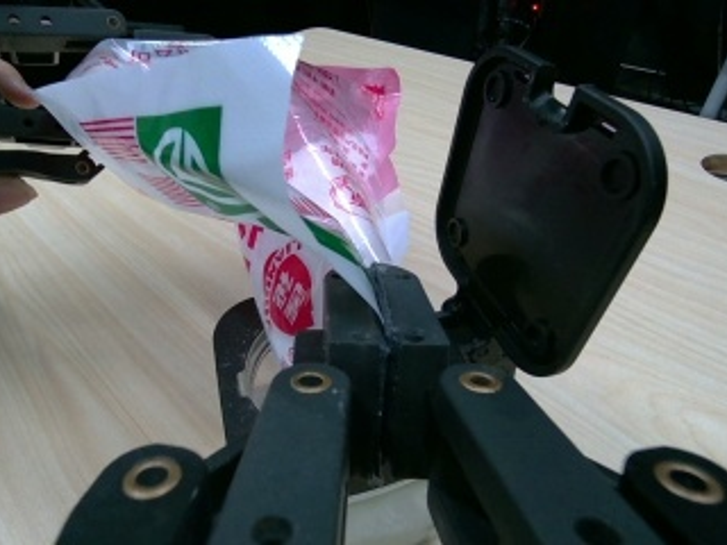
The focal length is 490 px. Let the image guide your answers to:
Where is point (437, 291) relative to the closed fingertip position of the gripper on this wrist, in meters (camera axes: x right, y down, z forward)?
(0.043, 0.003, 0.184)

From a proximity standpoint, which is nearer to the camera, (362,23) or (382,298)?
(382,298)

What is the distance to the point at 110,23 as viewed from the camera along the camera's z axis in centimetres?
19.4

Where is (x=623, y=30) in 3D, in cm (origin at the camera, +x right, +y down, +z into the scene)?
(79.0, -74.0, 156.7)

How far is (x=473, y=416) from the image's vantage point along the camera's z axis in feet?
0.219

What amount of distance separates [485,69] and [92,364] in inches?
9.29

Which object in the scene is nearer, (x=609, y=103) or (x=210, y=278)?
(x=609, y=103)

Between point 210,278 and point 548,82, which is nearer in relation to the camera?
point 548,82

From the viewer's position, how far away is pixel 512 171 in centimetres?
13.8

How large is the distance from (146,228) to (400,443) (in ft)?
1.028

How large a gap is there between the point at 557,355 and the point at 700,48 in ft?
6.439

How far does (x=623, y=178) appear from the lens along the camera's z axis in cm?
10.4

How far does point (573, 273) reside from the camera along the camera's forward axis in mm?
120

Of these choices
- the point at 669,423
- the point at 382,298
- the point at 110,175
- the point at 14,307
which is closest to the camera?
the point at 382,298

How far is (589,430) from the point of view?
0.230 m

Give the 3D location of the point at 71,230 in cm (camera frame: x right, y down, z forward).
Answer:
(-21.3, -3.1, 34.2)

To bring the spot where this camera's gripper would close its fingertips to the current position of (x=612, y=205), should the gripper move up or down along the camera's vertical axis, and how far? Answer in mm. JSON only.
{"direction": "up", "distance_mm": 22}

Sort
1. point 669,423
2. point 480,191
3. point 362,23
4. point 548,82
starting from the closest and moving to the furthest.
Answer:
point 548,82 < point 480,191 < point 669,423 < point 362,23

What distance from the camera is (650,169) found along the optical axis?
96mm

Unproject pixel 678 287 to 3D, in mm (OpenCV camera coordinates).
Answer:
(183, 9, 302)

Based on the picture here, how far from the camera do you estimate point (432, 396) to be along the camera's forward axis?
77mm

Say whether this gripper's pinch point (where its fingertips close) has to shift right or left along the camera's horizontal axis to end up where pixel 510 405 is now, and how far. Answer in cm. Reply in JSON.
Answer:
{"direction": "right", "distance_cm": 2.0}

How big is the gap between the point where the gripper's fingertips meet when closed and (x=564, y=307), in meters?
0.050

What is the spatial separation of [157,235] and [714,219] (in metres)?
0.383

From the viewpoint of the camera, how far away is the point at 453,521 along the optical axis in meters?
0.073

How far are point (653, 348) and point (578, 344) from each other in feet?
0.583

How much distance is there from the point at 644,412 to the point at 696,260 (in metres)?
0.134
